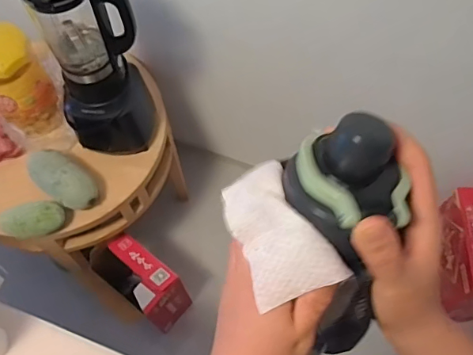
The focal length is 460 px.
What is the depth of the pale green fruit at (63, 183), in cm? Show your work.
Edges: (30, 153), (94, 203)
Physical size ≈ 18.4 cm
Size in the image = √((94 - 30)² + (203 - 153)²) = 81 px
Distance = focal length · physical size / size in the image = 460 · 18.4 / 81 = 104.5 cm
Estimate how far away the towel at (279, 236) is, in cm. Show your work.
Edges: (256, 165), (307, 293)
Physical size ≈ 8.5 cm
Size in the image = √((307 - 256)² + (293 - 165)²) = 138 px
Distance = focal length · physical size / size in the image = 460 · 8.5 / 138 = 28.3 cm
